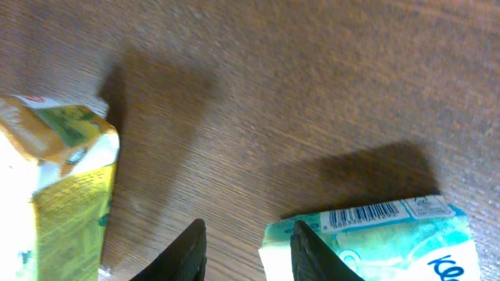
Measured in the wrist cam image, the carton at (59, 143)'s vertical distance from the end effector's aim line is 0.028 metres up.
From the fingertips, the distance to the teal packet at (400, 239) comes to 0.056 metres.
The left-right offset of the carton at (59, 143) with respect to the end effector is 0.076 metres to the left.
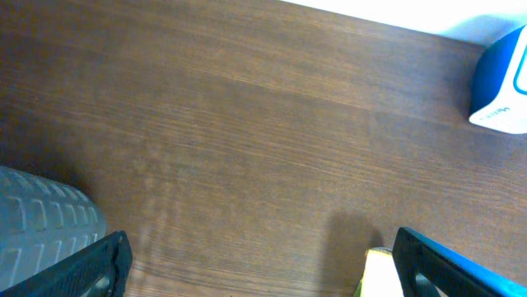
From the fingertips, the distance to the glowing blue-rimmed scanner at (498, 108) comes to 0.414 metres.
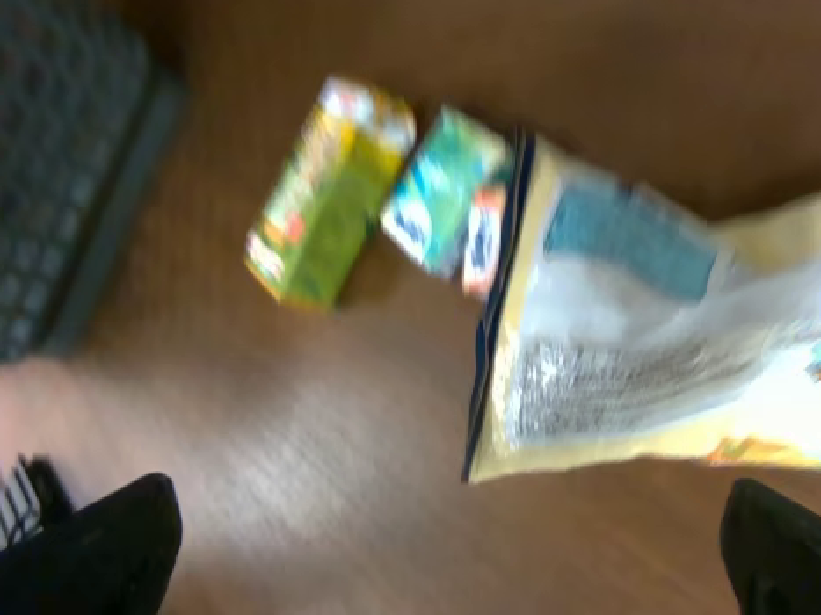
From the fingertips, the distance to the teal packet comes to 0.227 metres.
